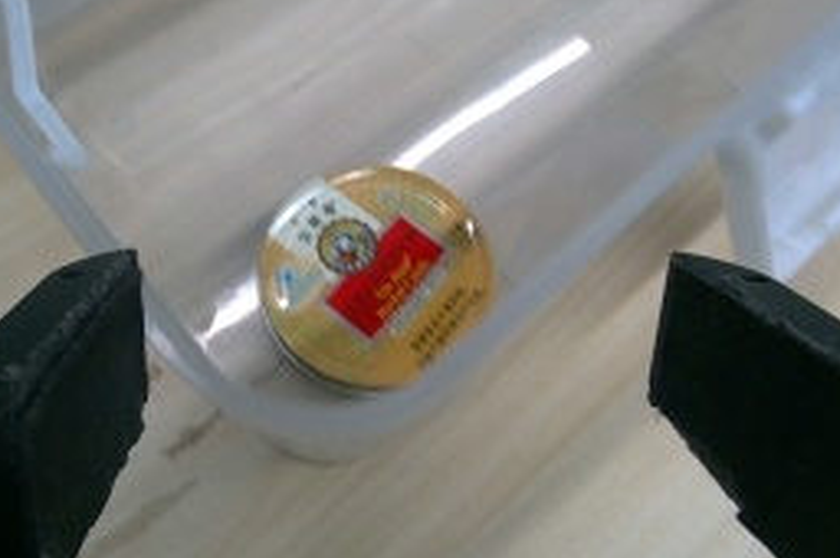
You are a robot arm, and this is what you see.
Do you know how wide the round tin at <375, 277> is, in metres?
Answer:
0.070 m
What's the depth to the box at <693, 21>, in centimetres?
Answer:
28.1 cm
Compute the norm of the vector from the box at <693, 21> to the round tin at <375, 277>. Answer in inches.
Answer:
6.9 in
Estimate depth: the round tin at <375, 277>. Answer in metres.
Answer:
0.215 m
